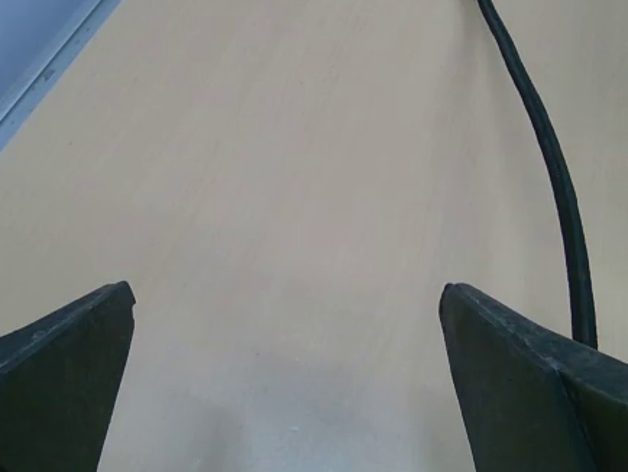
Pixel (336, 319) is less than 5 inches from camera, true? (yes/no)
=> No.
Find the depth of pixel (216, 170). Report lengths in inches. Round it.
=> 10 inches.
Work out how far pixel (148, 38) is from the camera's viewpoint. Report lengths in inches. Round it.
=> 12 inches.
Pixel (345, 217) is how far from the camera, in inches? Round it.
=> 10 inches.
does the camera sit more than 22 inches from pixel (71, 138)
(yes/no)
=> No.
Which object lies further away from the lens, pixel (77, 378) or pixel (293, 148)?
=> Pixel (293, 148).
